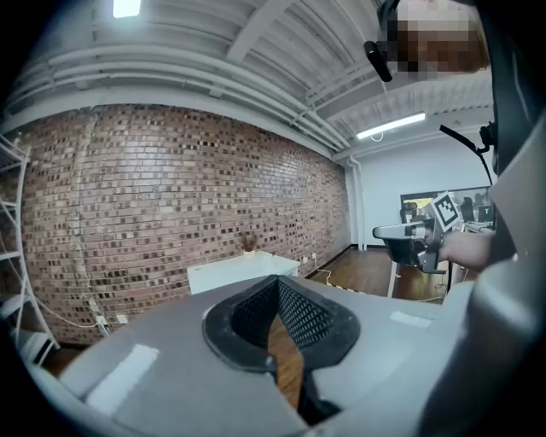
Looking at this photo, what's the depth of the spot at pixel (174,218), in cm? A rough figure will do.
The spot at pixel (174,218) sits about 94 centimetres away.
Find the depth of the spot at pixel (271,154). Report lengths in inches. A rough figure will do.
It's 64 inches away.
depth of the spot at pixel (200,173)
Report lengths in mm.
1087 millimetres.
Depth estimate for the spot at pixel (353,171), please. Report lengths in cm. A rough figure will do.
Somewhere near 286 centimetres.
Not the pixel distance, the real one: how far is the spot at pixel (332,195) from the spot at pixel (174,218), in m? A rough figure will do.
It comes to 2.77 metres.
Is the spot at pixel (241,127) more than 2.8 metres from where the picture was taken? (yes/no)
no
